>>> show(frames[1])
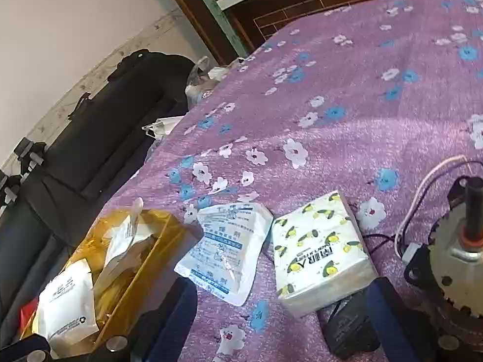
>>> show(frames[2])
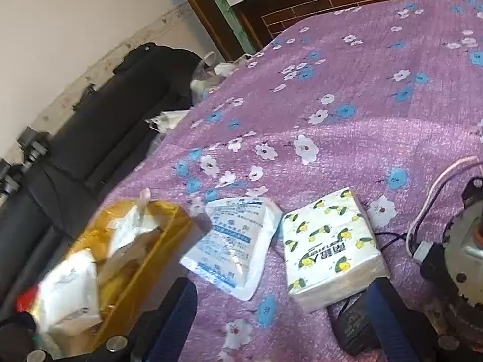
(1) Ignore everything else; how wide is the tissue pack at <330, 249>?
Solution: ~54 millimeters
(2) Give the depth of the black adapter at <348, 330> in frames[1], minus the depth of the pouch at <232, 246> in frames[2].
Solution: -70 millimeters
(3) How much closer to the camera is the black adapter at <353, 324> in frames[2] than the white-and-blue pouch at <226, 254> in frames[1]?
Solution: 69 millimeters
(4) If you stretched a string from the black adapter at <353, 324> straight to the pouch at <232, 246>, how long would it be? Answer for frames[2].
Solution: ~105 millimeters
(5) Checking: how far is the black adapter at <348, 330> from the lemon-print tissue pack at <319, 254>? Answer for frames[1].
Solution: ~45 millimeters
